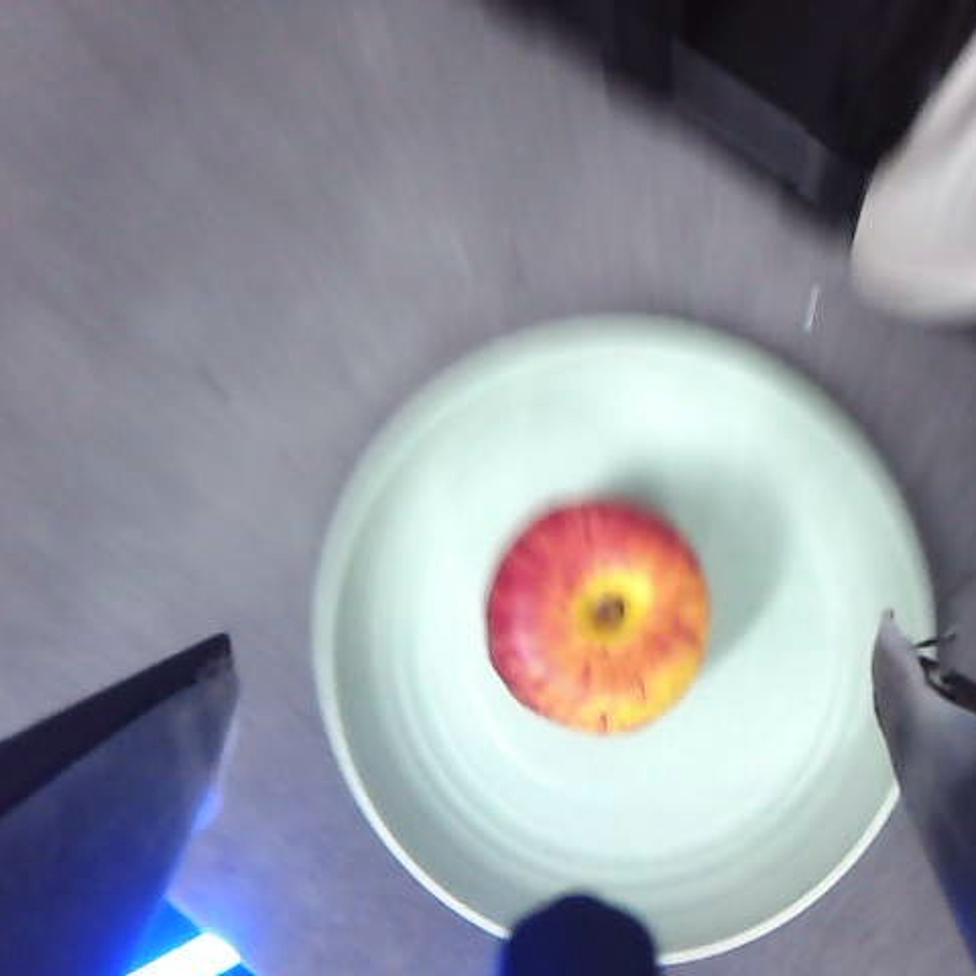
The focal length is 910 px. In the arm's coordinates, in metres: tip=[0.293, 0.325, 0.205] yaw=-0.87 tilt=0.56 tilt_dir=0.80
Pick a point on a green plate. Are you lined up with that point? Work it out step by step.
Green plate: pixel (714, 818)
Spot straight below the gripper: (588, 659)
Offset right in the image ≈ 0.041 m
Offset up in the image ≈ -0.051 m
Image right, in the arm's axes = (cos(yaw), sin(yaw)) = (cos(-0.87), sin(-0.87)) = (0.645, -0.764)
Image up, in the arm's axes = (-sin(yaw), cos(yaw)) = (0.764, 0.645)
Move = offset right * image right + offset up * image up = 0.041 * (0.645, -0.764) + (-0.051) * (0.764, 0.645) = (-0.013, -0.064) m
Target = tip + move = (0.293, 0.325) + (-0.013, -0.064) = (0.280, 0.261) m
Distance to move = sqrt((-0.013)^2 + (-0.064)^2) = 0.065 m
Lined up (within 0.02 m)? 0.065 >= 0.02, so no
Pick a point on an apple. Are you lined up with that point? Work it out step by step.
Apple: pixel (596, 608)
Spot straight below the gripper: (588, 659)
Offset right in the image ≈ 0.002 m
Offset up in the image ≈ 0.015 m
Image right, in the arm's axes = (cos(yaw), sin(yaw)) = (cos(-0.87), sin(-0.87)) = (0.645, -0.764)
Image up, in the arm's axes = (-sin(yaw), cos(yaw)) = (0.764, 0.645)
Move = offset right * image right + offset up * image up = 0.002 * (0.645, -0.764) + 0.015 * (0.764, 0.645) = (0.013, 0.008) m
Target = tip + move = (0.293, 0.325) + (0.013, 0.008) = (0.306, 0.333) m
Distance to move = sqrt(0.013^2 + 0.008^2) = 0.015 m
Lined up (within 0.02 m)? 0.015 < 0.02, so yes
